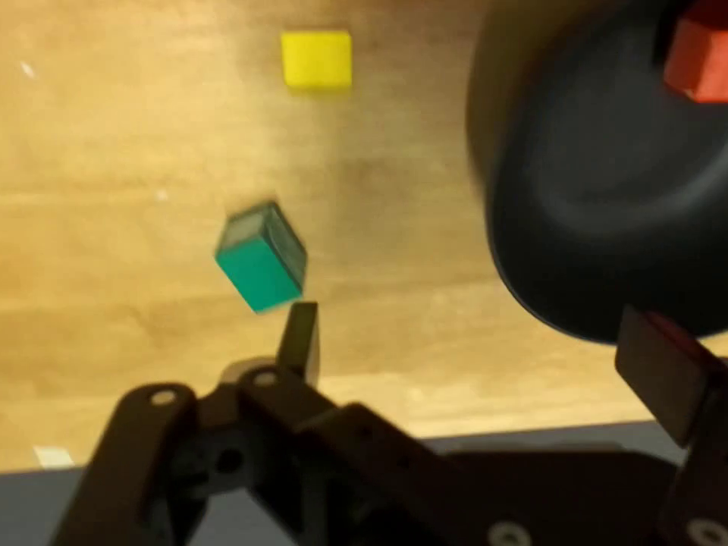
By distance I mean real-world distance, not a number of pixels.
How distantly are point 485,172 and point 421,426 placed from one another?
19.8cm

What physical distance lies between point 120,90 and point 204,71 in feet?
0.13

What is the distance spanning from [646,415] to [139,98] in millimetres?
378

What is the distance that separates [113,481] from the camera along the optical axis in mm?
85

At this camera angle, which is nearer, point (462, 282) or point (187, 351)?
point (462, 282)

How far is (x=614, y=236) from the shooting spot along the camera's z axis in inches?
11.19

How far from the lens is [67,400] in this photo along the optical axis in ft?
1.21

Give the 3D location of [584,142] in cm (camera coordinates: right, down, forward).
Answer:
(10.5, -6.2, 26.3)

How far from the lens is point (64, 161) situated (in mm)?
268

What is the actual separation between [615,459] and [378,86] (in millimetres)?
197

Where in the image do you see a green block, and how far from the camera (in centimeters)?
(262, 262), 25.9 centimeters

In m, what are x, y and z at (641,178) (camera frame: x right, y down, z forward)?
(0.138, -0.047, 0.274)

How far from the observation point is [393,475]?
0.266 ft

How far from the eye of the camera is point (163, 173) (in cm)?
27.2

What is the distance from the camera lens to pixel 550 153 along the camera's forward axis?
26.4cm

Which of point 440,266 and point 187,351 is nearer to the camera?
point 440,266

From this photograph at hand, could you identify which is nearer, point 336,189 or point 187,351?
point 336,189

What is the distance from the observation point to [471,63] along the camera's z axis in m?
0.24
